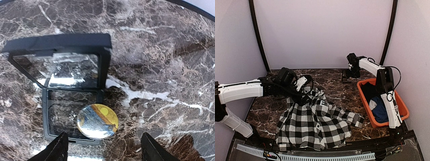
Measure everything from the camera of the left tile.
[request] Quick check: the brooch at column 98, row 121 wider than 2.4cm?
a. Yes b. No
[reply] a. Yes
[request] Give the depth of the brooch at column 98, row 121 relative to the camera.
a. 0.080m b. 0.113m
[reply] b. 0.113m
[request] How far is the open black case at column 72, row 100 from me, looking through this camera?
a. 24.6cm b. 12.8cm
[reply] b. 12.8cm
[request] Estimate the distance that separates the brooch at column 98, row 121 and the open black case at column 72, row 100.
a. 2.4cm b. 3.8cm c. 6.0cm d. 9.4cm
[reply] b. 3.8cm
